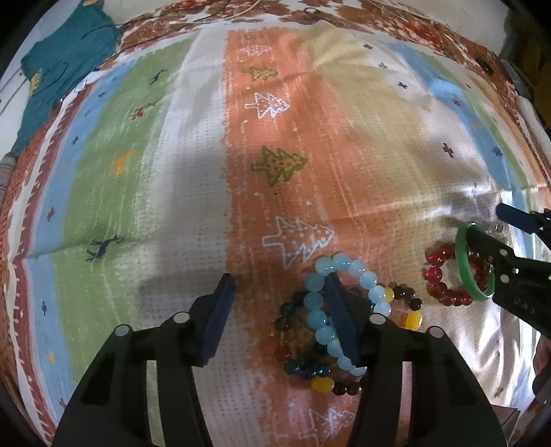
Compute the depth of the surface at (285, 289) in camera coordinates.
12.2 cm
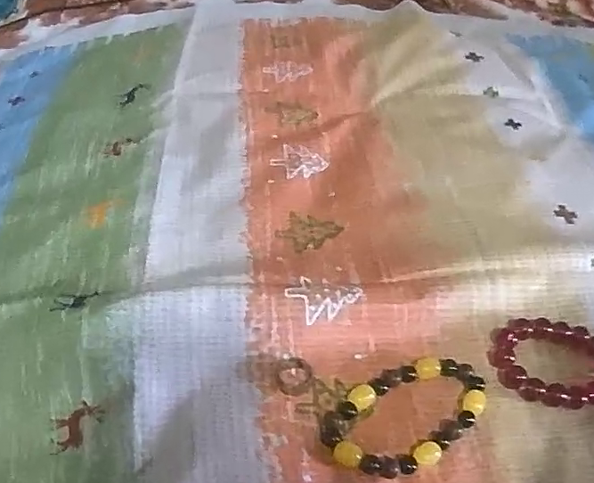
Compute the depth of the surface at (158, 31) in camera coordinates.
57.0 cm
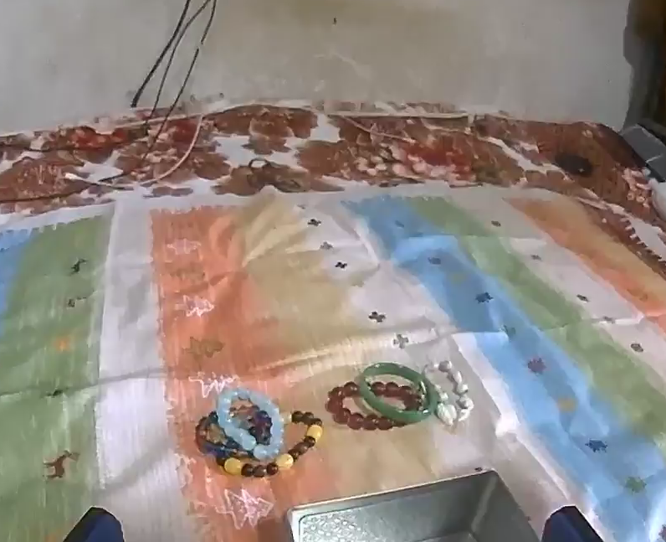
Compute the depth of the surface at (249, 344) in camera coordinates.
49.7 cm
